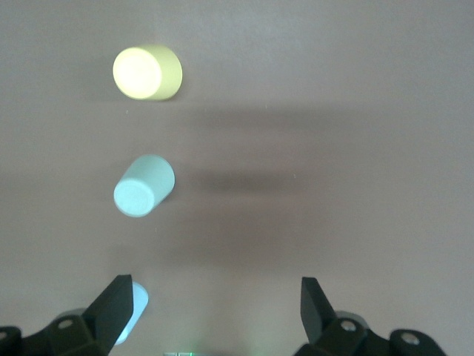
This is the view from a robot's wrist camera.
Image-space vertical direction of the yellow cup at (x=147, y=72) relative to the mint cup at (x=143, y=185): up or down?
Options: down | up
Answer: up
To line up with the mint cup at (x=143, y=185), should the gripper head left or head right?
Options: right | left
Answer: left
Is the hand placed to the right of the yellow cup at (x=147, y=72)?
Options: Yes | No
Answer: Yes
